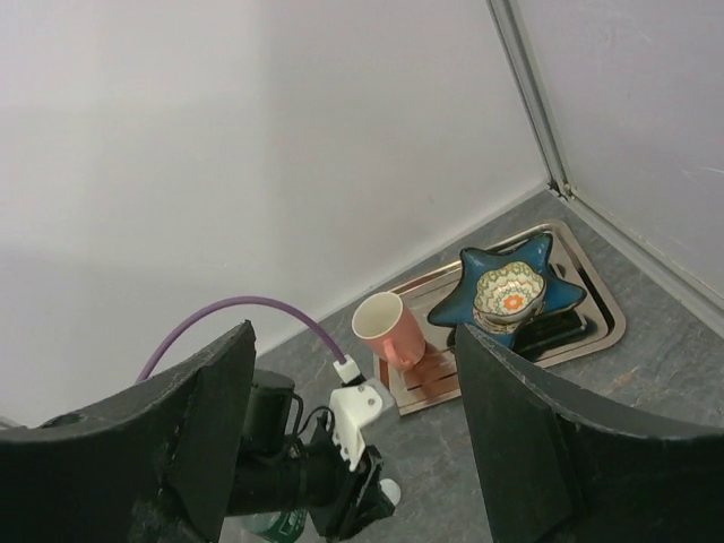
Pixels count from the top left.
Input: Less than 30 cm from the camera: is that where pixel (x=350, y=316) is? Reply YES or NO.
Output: NO
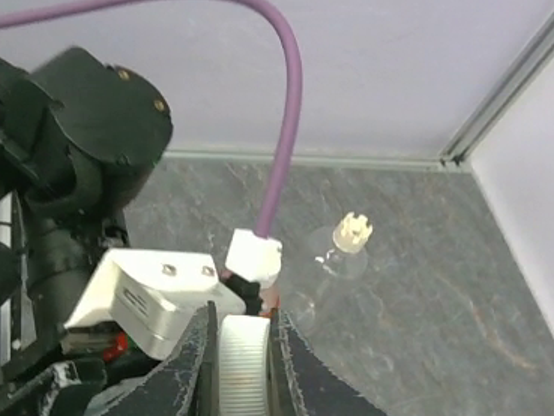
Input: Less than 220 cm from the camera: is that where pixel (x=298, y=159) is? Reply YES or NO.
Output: YES
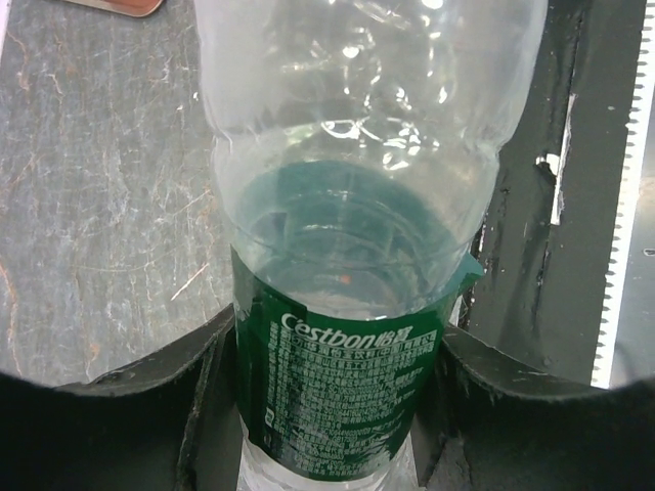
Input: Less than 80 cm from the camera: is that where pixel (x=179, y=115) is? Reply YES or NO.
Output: YES
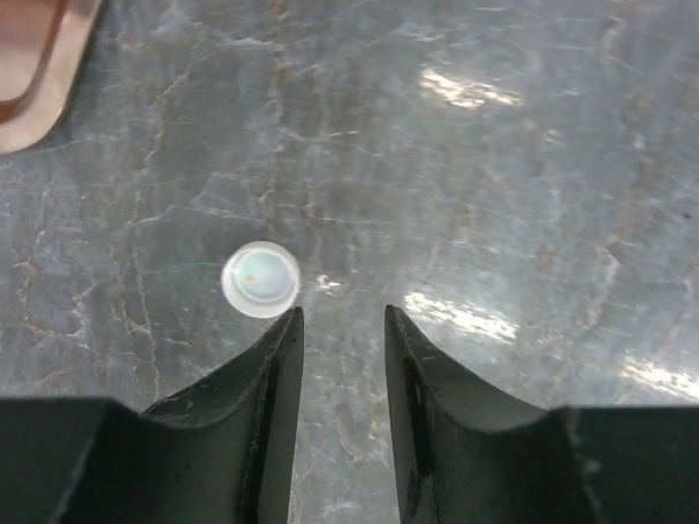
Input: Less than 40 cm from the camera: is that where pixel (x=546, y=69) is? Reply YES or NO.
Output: YES
